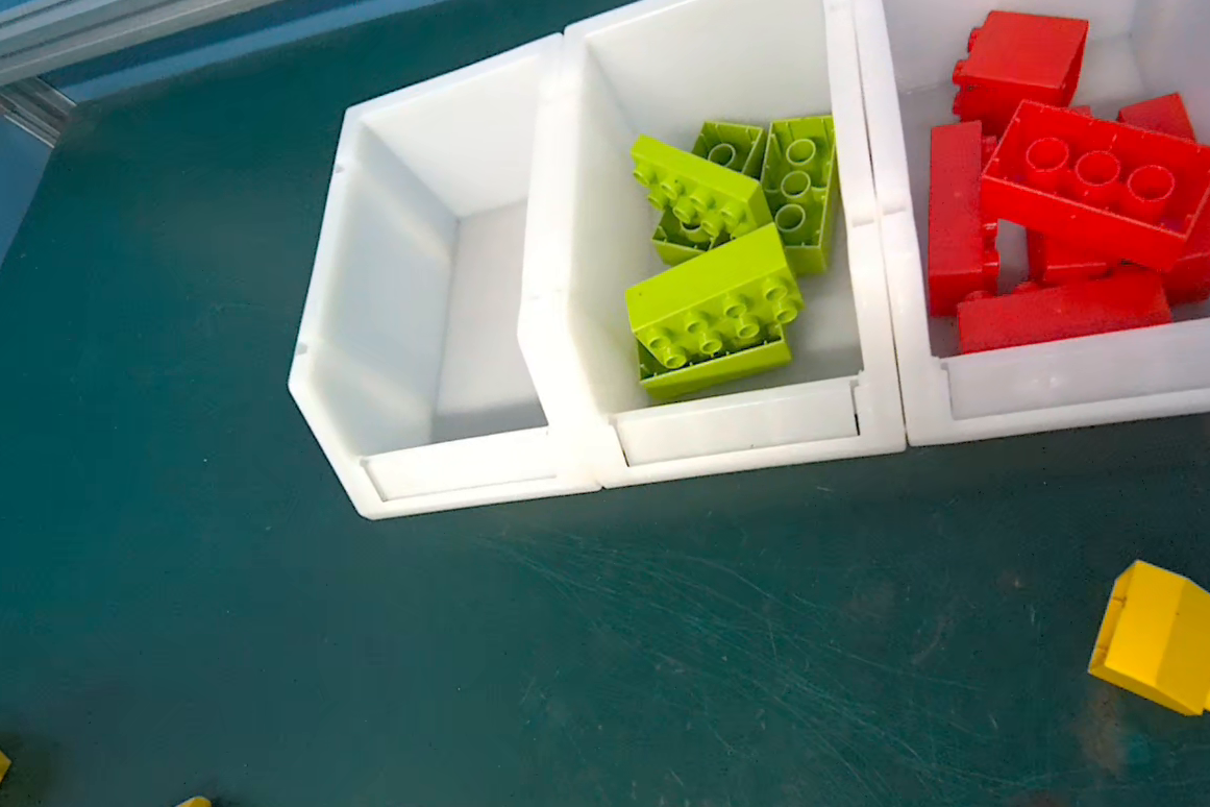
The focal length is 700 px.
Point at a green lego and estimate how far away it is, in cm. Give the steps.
Pixel: (800, 168)
Opposite edges: (797, 119), (805, 274)
Apparent span = √((805 − 797)² + (274 − 119)²) = 155 px
True span ≈ 6.9 cm
Distance from the camera = focal length × true span ÷ apparent span = 700 × 6.9 ÷ 155 = 31.2 cm
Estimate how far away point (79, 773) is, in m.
0.368
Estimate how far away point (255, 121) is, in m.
0.515
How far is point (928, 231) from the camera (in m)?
0.290
